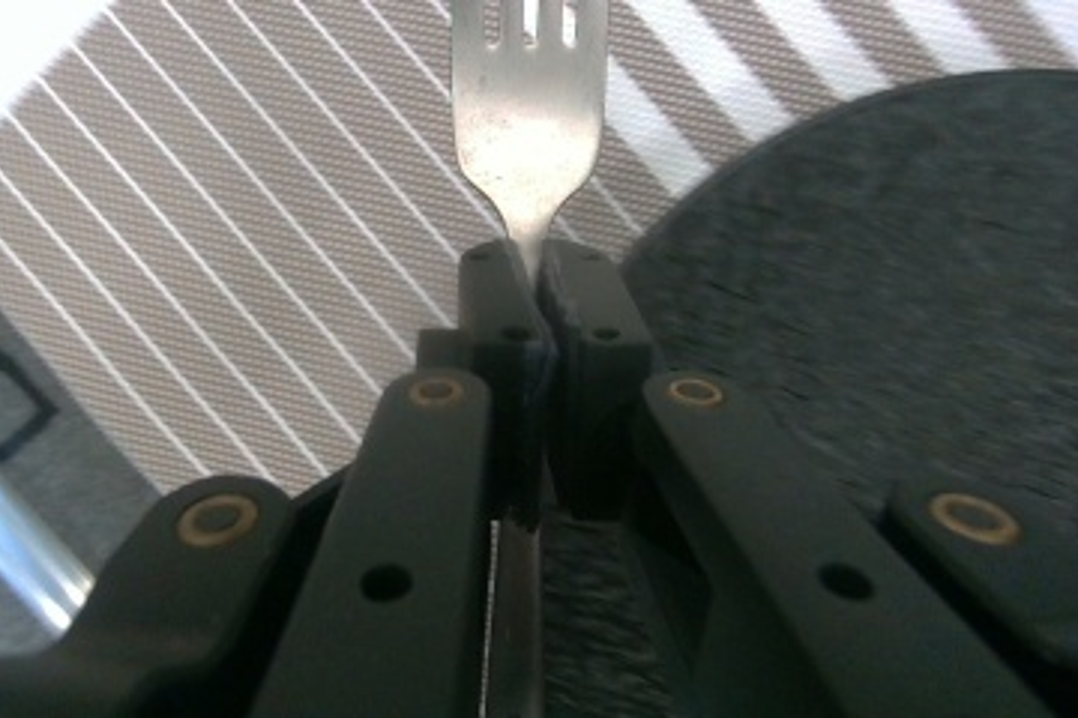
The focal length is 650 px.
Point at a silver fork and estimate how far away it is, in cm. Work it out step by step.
Location: (525, 82)
Endpoints: (456, 140), (597, 140)
Size in the image = 597 - 456 = 141 px
True size: about 2.6 cm
Depth = focal length * true size / size in the image = 650 * 2.6 / 141 = 12.0 cm
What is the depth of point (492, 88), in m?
0.115
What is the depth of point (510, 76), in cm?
11.5
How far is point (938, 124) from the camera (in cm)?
13.3
